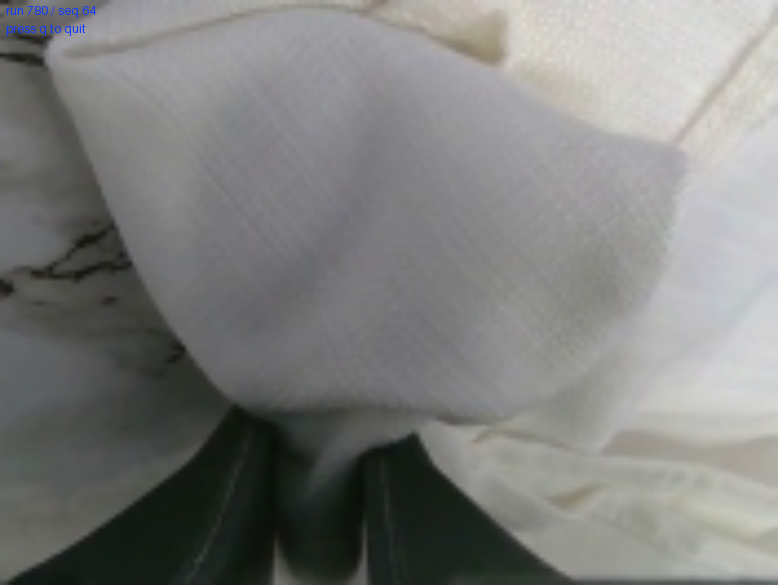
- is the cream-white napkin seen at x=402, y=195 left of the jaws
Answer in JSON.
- {"result": false}
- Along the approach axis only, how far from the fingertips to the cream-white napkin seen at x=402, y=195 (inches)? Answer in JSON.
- {"result_in": 0.2}
